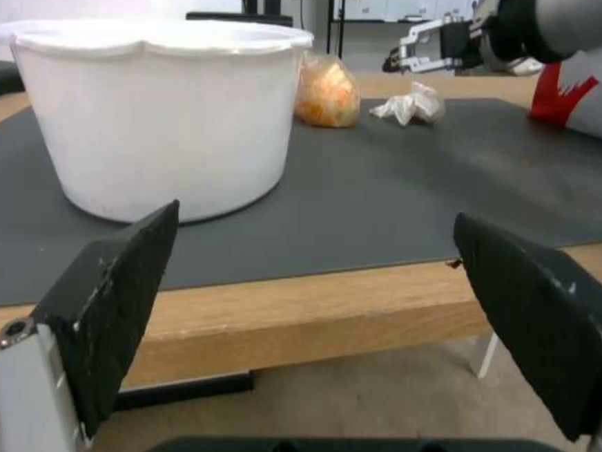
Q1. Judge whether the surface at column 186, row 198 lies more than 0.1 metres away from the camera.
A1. yes

